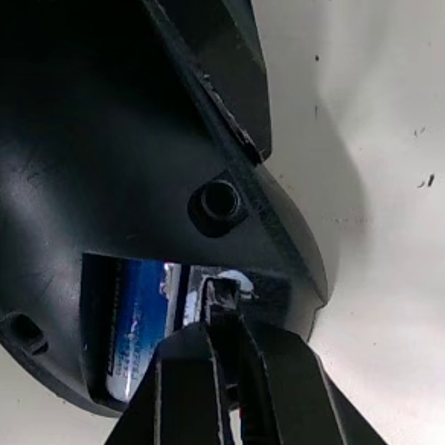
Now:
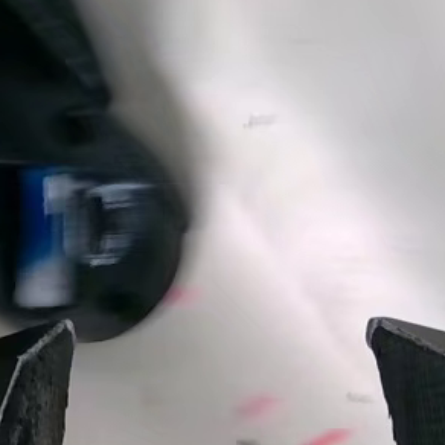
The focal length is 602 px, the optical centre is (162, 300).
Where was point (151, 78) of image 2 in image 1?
[302, 106]
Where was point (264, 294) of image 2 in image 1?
[401, 392]
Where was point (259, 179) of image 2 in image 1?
[425, 257]
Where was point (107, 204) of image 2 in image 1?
[242, 294]
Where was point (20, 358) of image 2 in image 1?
on the gripper
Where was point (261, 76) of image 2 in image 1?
out of view
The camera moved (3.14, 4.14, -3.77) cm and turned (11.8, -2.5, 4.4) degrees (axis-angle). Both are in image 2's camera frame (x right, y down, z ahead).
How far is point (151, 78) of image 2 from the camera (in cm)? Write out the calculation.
In image 1: (302, 106)
Lens distortion: small
Without the rotation = (302, 106) rotated by (-11.8, 2.5, -4.4) degrees = (313, 224)
Parallax in x = 313 - 151 = 162 px
Pixels from centre = 313 - 162 = 151 px
Depth = (focal length * move right - pixels from centre * move ahead) / parallax = (602 * 3.14 - 151 * (-3.77)) / 162 = (1890.28 - (-569.27)) / 162 = 2459.55 / 162 = 15.2 cm
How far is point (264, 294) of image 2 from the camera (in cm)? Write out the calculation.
In image 1: (401, 392)
Lens distortion: small
Without the rotation = (401, 392) rotated by (-11.8, 2.5, -4.4) degrees = (457, 506)
Parallax in y = 506 - 294 = 212 px
Pixels from centre = 506 - 300 = 206 px
Depth = (focal length * move down - pixels from centre * move ahead) / parallax = (602 * 4.14 - 206 * (-3.77)) / 212 = (2492.28 - (-776.62)) / 212 = 3268.9 / 212 = 15.4 cm
